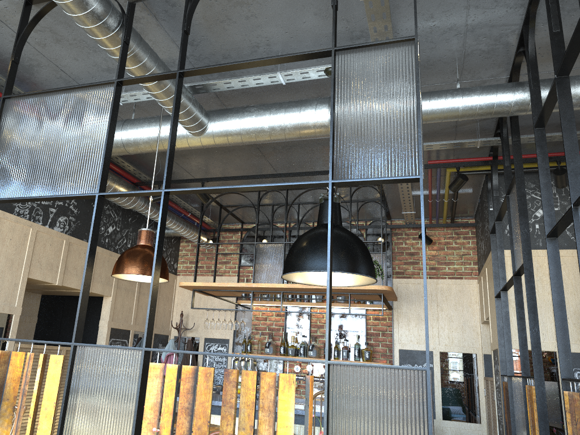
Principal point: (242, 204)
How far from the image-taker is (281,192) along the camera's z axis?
5941mm

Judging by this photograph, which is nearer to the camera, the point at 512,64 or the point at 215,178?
the point at 512,64

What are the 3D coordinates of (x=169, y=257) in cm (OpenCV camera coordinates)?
(-108, 79, 738)

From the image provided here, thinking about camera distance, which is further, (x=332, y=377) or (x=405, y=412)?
(x=332, y=377)

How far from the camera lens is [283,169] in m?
5.23

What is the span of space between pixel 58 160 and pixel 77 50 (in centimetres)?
125

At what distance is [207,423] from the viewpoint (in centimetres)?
183

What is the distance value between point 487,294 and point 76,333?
435 cm

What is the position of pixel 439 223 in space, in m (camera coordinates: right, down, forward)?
(2.56, 0.24, 6.49)

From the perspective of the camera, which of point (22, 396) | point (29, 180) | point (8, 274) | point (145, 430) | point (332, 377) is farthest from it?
point (8, 274)

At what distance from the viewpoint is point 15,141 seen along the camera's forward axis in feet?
8.52

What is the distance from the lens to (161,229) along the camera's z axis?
2.14 meters

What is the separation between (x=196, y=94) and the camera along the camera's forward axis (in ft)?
12.6

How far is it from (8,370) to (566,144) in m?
2.55

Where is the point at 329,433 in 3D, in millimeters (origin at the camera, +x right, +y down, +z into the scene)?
(292, 764, 1670)

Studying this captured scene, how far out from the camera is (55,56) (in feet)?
11.4

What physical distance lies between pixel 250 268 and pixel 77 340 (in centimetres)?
516

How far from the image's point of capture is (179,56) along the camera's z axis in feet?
7.76

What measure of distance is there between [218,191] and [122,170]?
3.38m

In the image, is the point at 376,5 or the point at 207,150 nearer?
the point at 376,5

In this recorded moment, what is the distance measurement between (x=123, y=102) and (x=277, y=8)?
146cm

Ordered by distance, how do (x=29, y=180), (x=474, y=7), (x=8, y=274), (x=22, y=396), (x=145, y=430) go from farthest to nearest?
1. (x=8, y=274)
2. (x=474, y=7)
3. (x=29, y=180)
4. (x=22, y=396)
5. (x=145, y=430)

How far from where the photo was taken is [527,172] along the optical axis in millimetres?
4738
